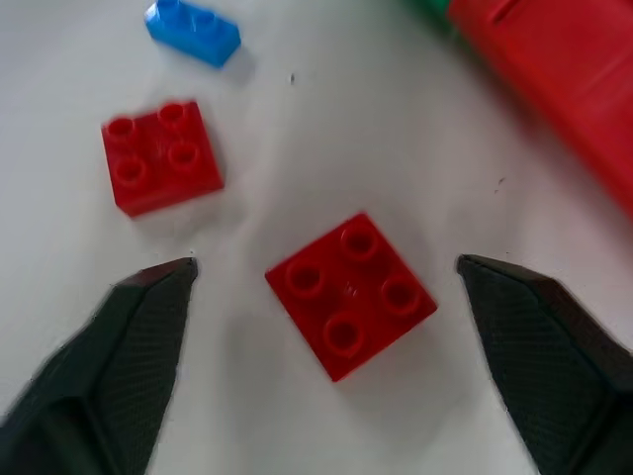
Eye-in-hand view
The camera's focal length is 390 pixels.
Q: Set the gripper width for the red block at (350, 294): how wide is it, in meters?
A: 0.034 m
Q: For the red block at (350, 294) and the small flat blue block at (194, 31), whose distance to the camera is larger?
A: the small flat blue block
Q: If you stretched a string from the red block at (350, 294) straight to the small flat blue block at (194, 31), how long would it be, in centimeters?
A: 12.4 cm
